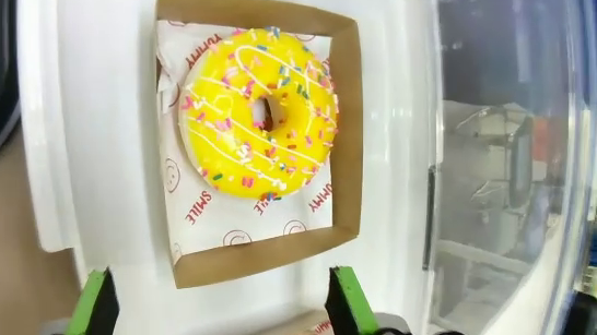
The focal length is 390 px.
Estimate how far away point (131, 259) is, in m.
0.205
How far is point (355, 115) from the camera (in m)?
0.242
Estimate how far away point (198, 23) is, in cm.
20.2
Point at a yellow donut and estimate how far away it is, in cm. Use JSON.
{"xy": [245, 160], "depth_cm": 19.3}
